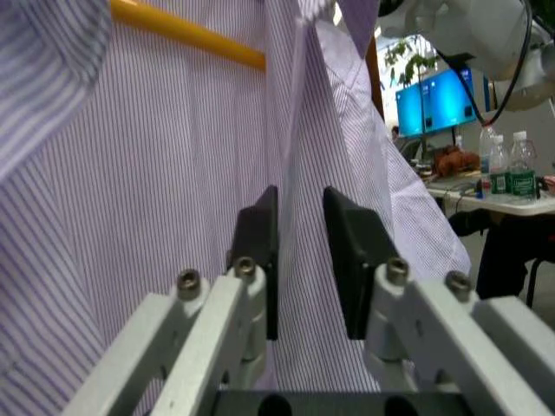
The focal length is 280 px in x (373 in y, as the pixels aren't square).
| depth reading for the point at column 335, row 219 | 12.5 cm |
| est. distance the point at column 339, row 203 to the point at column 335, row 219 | 0.6 cm |
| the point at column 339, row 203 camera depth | 12.6 cm |
